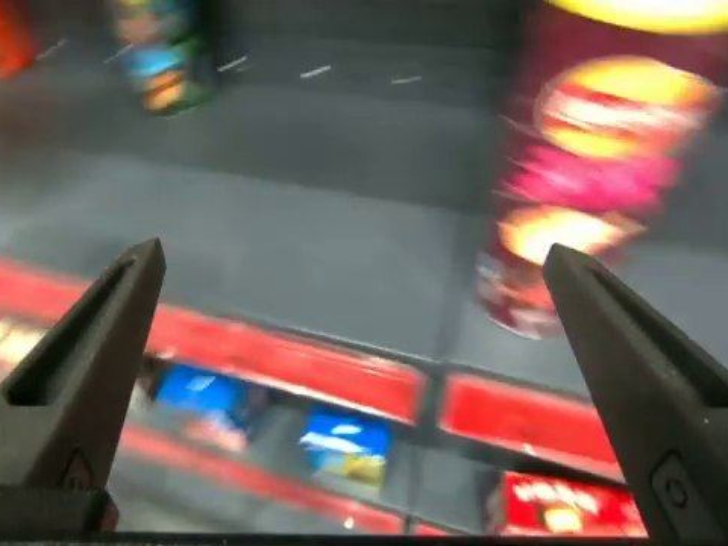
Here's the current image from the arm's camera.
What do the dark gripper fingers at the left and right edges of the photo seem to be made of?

They seem to be made of dark plastic or rubber.

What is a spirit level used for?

A spirit level is used to check whether a surface is perfectly horizontal or vertical.

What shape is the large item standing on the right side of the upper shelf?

It is shaped like a cylinder.

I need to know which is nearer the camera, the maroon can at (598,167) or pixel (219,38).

maroon can at (598,167)

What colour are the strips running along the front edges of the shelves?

The strips are red.

